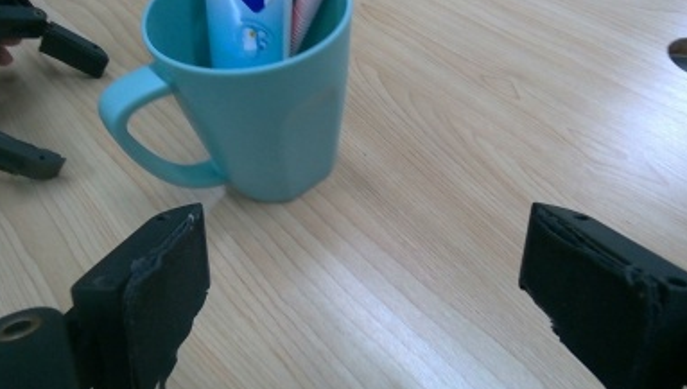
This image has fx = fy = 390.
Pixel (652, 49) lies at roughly 30.0cm from the camera.
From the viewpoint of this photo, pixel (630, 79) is 28.3cm away.
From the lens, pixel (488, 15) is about 32.5cm away.
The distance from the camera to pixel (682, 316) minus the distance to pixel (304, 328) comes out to -12.5cm.
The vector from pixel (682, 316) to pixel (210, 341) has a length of 17.7cm.
